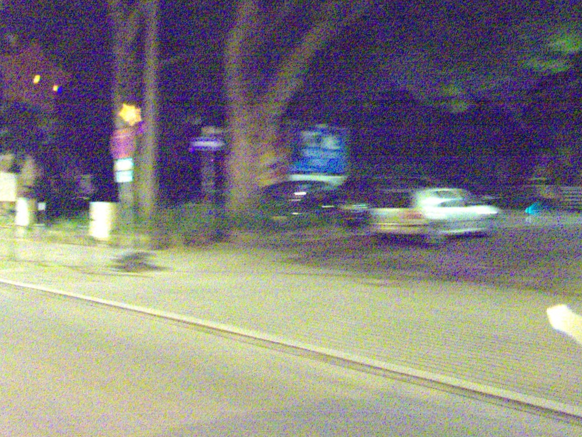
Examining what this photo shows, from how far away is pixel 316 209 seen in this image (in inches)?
592

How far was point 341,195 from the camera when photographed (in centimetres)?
1736

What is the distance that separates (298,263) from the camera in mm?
11753

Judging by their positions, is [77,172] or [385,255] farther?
[77,172]

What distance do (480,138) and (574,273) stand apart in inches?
1055

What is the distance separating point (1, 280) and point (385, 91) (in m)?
16.8

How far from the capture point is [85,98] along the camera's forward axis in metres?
20.5

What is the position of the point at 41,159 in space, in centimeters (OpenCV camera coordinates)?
(-1086, -251, 2302)

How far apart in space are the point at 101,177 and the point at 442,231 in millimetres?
17480

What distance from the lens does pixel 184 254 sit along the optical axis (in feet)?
43.2

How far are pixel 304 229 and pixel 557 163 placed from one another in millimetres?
23815

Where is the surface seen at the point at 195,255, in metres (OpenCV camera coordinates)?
(-2.29, 0.86, 12.85)

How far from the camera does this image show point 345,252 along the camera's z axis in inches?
506

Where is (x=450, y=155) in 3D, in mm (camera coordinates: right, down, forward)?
(10149, -3917, 33791)

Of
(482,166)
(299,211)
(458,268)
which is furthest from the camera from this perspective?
(482,166)

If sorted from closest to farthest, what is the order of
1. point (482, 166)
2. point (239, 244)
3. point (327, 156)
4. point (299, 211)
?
point (239, 244) → point (299, 211) → point (327, 156) → point (482, 166)

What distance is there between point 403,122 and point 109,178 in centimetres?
2600

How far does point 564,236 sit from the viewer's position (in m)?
14.3

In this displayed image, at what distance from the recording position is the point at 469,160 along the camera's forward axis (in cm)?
3433

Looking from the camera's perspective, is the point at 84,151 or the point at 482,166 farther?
the point at 482,166

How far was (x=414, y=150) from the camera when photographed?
108 ft

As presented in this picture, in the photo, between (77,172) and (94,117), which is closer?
(94,117)

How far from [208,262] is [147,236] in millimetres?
3160
